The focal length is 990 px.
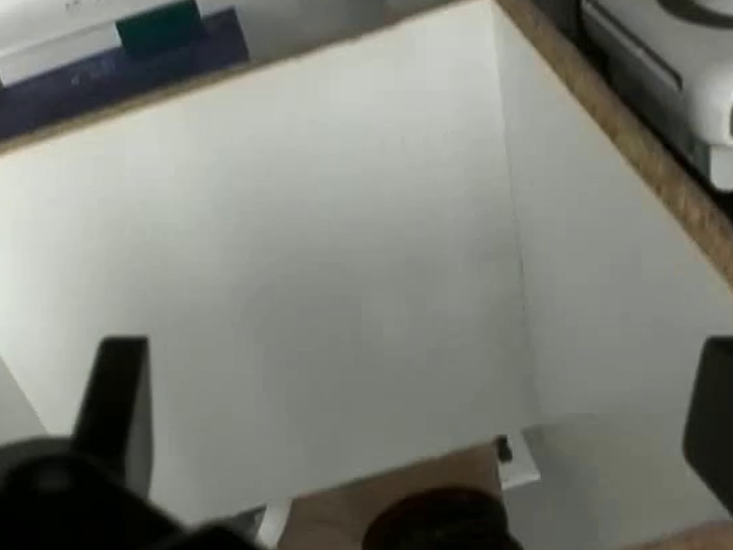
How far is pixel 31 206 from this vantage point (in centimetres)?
46.6

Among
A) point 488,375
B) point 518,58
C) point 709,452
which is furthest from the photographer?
point 488,375

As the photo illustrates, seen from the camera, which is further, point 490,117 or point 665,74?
point 665,74

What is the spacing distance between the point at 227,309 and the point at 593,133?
0.733 feet

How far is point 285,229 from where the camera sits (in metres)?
0.511

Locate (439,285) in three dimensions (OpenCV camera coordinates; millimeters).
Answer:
(39, 7, 559)

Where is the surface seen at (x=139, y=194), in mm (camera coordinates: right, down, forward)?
(-112, -40, 478)

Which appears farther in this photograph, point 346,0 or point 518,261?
point 346,0

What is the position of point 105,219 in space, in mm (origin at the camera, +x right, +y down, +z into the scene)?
(-129, -27, 480)

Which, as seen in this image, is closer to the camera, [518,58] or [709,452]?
[709,452]

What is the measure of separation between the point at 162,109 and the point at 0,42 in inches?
11.24

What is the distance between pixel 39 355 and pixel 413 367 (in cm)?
21.8

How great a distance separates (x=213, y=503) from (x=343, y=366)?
0.435ft

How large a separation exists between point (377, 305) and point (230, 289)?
8.5 centimetres

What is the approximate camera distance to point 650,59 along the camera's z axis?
1560 mm

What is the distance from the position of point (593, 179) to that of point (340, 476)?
0.985 ft

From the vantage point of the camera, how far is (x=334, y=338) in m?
0.562

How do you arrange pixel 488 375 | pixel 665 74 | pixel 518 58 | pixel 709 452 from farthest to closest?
pixel 665 74 → pixel 488 375 → pixel 518 58 → pixel 709 452

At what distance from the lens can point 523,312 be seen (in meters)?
0.586

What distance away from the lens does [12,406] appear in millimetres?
495

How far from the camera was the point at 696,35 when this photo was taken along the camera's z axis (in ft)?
5.094

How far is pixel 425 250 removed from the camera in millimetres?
543

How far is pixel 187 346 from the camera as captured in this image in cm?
53.9
